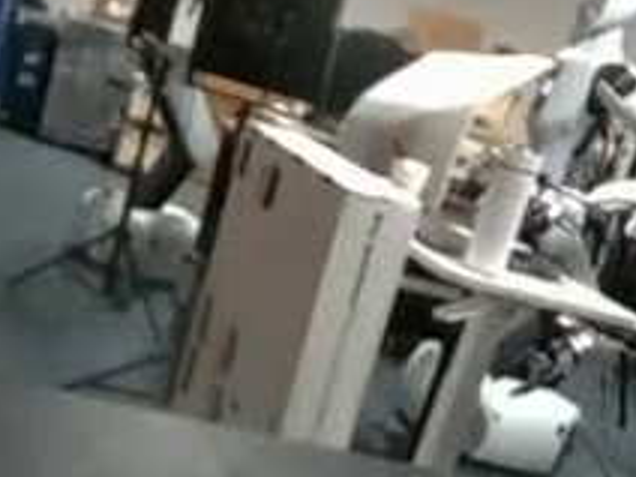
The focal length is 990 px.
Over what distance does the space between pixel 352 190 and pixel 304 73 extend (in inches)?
36.91

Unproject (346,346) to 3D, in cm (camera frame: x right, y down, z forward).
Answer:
(3.9, 15.5, 139.7)

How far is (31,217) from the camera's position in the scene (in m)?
4.38

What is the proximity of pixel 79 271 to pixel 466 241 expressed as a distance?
244.0 cm

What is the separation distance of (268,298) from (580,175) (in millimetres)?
1678

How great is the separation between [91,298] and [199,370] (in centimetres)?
163.2

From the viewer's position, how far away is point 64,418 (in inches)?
22.58

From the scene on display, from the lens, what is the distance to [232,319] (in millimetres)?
1785

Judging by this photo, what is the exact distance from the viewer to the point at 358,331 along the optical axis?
139.6 cm

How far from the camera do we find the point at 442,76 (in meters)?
2.85

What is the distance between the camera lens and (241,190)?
191.7 centimetres

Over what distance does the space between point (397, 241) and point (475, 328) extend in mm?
328

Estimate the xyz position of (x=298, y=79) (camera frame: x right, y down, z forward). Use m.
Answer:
(-0.047, -0.349, 2.242)

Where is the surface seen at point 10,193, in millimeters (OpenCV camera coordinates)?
(-1456, -209, 4625)

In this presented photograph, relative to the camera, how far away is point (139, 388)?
2778 millimetres

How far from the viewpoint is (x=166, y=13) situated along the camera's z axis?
125.16 inches

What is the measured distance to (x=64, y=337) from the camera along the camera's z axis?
3034 millimetres
